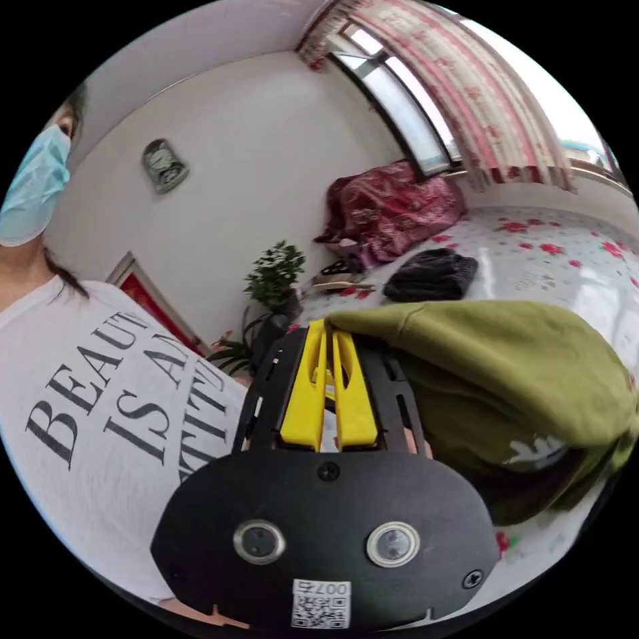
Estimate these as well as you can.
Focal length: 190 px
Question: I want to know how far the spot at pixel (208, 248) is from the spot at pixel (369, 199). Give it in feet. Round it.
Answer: Roughly 5 ft.

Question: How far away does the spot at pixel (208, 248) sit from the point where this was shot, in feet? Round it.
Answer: Roughly 5 ft.

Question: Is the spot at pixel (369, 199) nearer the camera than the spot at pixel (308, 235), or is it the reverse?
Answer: The spot at pixel (369, 199).

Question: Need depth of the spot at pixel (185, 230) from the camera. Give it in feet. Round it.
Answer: Roughly 4 ft.

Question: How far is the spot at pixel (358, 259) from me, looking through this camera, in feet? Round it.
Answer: Roughly 5 ft.

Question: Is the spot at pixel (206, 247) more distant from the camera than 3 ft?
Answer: Yes.

